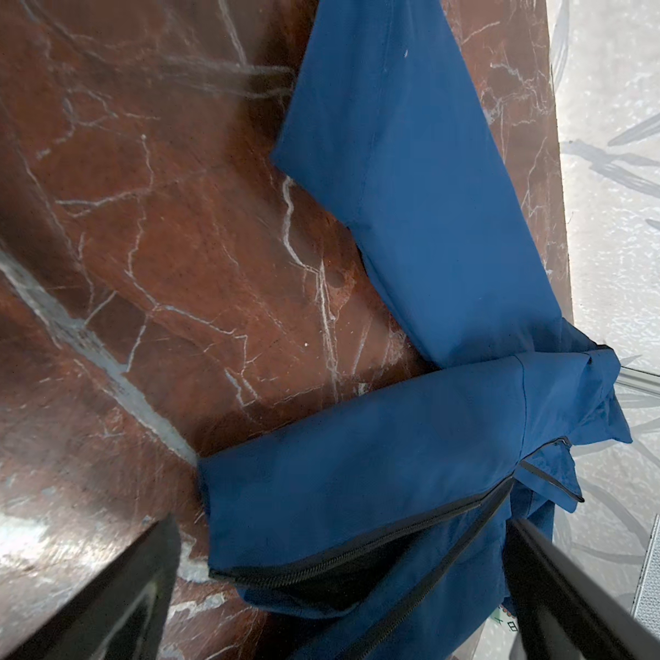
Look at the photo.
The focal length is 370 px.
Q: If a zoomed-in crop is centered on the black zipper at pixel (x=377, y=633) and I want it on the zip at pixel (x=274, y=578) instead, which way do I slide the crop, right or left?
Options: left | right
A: left
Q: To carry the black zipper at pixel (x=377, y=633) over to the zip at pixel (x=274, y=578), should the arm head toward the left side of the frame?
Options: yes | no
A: yes
